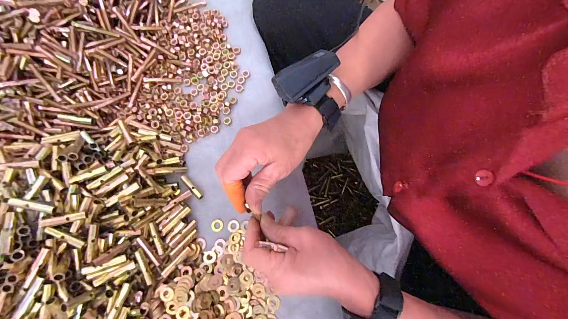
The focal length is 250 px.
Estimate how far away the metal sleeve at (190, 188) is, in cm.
36.2
